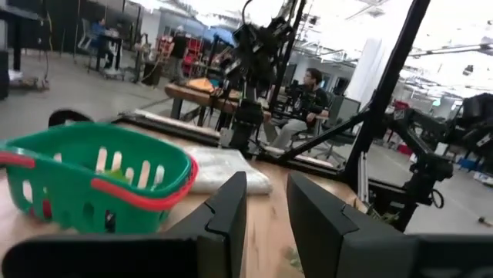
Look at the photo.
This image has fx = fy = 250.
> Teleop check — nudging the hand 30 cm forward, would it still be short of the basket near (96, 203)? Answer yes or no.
No
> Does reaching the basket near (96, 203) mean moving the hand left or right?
Left
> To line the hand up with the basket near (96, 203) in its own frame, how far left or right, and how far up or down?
Left 18.5 cm; down 10.9 cm
